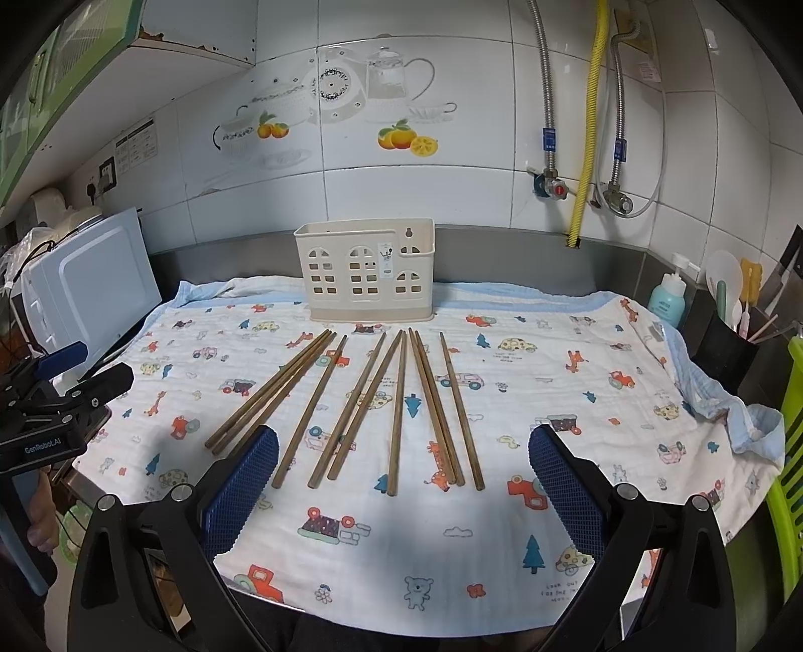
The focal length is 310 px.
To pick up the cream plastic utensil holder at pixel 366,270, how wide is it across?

Roughly 18.9 cm

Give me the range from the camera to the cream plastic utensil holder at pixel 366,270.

Roughly 41.7 cm

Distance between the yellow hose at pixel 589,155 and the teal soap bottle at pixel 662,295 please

Roughly 26.3 cm

